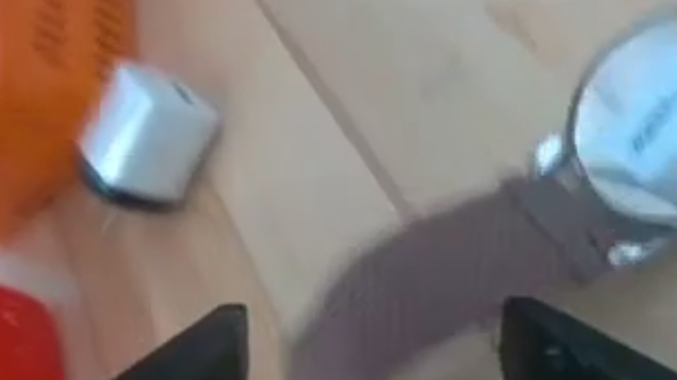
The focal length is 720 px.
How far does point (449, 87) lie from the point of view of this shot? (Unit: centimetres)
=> 16 centimetres.
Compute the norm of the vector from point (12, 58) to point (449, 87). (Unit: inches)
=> 5 inches.
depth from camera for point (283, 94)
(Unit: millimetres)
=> 196 millimetres.
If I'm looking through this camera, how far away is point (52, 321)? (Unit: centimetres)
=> 26 centimetres.
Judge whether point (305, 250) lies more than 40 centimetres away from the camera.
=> Nope.
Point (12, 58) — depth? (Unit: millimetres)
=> 202 millimetres.
